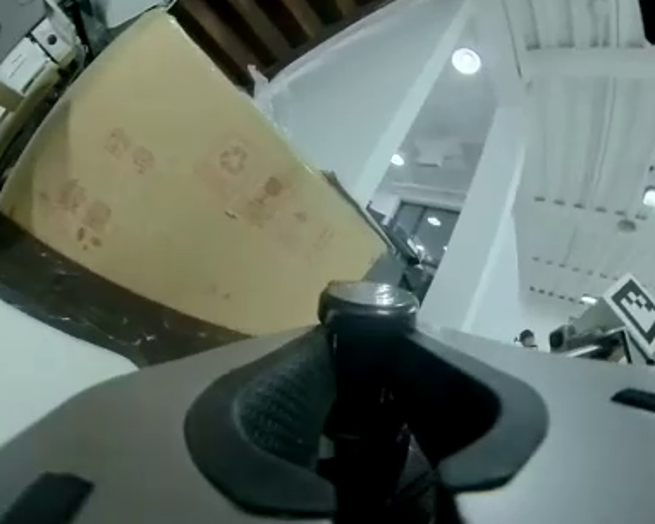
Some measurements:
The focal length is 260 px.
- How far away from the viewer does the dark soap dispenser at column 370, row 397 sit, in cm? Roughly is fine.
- About 11 centimeters
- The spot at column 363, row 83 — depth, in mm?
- About 991 millimeters
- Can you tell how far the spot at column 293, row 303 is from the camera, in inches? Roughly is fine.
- About 17 inches
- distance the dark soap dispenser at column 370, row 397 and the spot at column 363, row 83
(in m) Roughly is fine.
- About 1.25 meters
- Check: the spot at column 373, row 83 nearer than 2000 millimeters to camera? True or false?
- True
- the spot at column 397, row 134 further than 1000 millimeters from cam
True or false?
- False
